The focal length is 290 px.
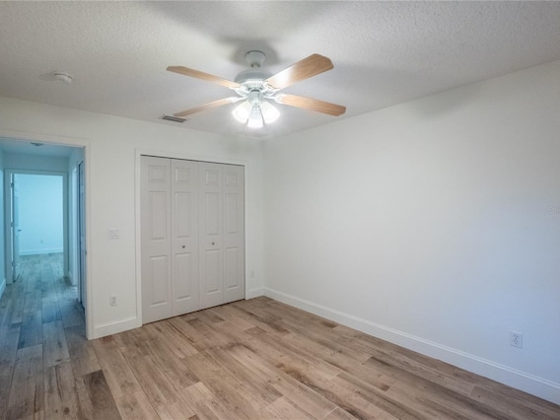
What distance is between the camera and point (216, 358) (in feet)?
8.66

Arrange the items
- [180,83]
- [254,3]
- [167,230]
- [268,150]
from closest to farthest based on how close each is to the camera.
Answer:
[254,3] < [180,83] < [167,230] < [268,150]

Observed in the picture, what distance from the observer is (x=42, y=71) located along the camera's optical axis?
2.05 metres

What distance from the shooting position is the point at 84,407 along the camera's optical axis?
1945mm

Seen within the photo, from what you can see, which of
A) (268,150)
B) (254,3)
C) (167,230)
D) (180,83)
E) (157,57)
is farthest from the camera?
(268,150)

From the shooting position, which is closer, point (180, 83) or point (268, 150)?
point (180, 83)

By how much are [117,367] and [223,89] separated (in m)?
2.60

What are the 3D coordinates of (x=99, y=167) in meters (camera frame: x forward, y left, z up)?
(3.04, 1.97, 0.47)

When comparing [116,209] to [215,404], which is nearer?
[215,404]

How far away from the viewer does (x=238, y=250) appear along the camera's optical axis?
428 centimetres

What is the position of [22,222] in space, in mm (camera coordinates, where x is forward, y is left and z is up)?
(7984, 7452, -357)

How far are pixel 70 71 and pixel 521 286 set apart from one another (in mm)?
3750

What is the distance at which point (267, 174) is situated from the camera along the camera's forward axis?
14.7 ft

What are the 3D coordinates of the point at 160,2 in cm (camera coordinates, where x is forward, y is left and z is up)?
(139, 59, 102)

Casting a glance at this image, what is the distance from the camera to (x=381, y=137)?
309 centimetres

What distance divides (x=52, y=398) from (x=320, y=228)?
298 centimetres

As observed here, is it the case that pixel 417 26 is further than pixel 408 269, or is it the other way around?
pixel 408 269

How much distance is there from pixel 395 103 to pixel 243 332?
290 centimetres

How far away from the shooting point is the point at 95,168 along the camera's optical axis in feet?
9.90

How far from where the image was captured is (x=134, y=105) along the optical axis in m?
2.79

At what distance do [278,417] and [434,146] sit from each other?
2.56m

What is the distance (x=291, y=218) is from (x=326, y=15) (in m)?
2.81

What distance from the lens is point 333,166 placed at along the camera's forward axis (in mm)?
3539
